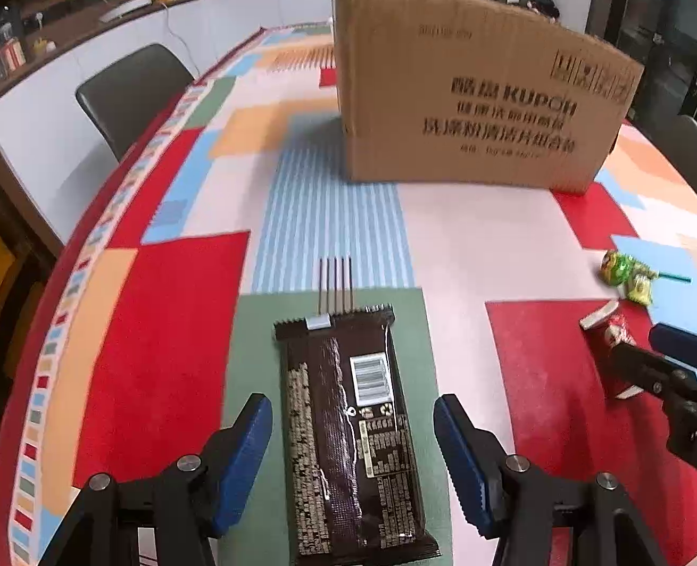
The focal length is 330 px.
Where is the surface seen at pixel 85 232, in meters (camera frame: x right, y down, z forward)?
(-0.260, -0.058, 0.245)

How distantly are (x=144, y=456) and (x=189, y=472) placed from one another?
0.106 m

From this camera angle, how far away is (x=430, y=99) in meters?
0.187

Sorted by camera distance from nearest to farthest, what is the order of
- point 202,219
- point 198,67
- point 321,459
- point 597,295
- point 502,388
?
point 321,459, point 502,388, point 597,295, point 202,219, point 198,67

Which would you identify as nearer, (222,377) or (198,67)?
(222,377)

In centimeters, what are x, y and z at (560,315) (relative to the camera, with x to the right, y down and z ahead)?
(13.5, 1.7, 17.7)

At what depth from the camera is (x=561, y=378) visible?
5.99 inches

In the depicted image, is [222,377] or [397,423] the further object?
[222,377]

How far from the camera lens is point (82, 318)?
186mm

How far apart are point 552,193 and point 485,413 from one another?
217 millimetres

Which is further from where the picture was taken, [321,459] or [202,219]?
[202,219]

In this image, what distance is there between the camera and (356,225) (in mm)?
224

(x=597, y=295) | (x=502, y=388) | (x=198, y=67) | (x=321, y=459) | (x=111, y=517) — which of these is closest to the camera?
(x=111, y=517)

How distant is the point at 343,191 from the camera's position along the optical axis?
24.8 centimetres

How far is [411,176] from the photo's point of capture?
0.243 metres

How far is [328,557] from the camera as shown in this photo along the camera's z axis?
98 mm

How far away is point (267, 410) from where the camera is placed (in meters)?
0.110

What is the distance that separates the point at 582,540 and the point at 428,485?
0.295 ft

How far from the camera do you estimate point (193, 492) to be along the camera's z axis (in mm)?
62

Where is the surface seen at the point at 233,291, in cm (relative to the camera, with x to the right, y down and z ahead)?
(-7.1, 0.4, 19.5)

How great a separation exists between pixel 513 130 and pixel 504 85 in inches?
1.56

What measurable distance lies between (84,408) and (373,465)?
181 mm

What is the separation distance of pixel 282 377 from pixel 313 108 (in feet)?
1.051
